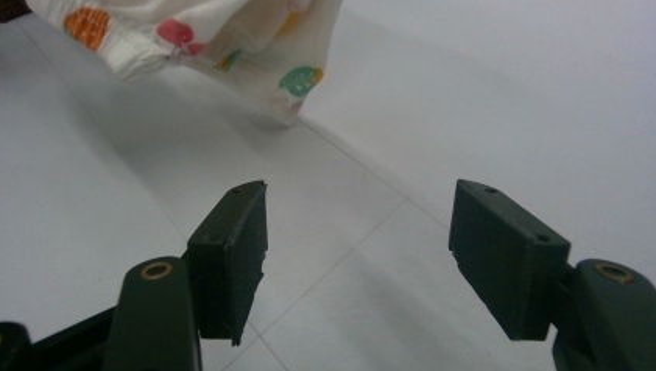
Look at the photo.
Which of these two is further from the camera: the spot at pixel <443, 74>, the spot at pixel <625, 209>?
[A] the spot at pixel <625, 209> [B] the spot at pixel <443, 74>
=> [B] the spot at pixel <443, 74>
Give me the range from the camera to the spot at pixel <50, 35>.
[A] 19 centimeters [B] 29 centimeters
=> [B] 29 centimeters
Would you say the spot at pixel <469, 56> or the spot at pixel <550, 106> is farther from the camera?
[A] the spot at pixel <550, 106> [B] the spot at pixel <469, 56>
=> [B] the spot at pixel <469, 56>
What depth does the camera see the spot at pixel <38, 176> at?
[A] 20 centimeters [B] 36 centimeters [C] 11 centimeters [D] 68 centimeters
=> [A] 20 centimeters
Depth reading at the spot at pixel <387, 84>?
[A] 22 centimeters [B] 7 centimeters [C] 11 centimeters [D] 15 centimeters
=> [A] 22 centimeters
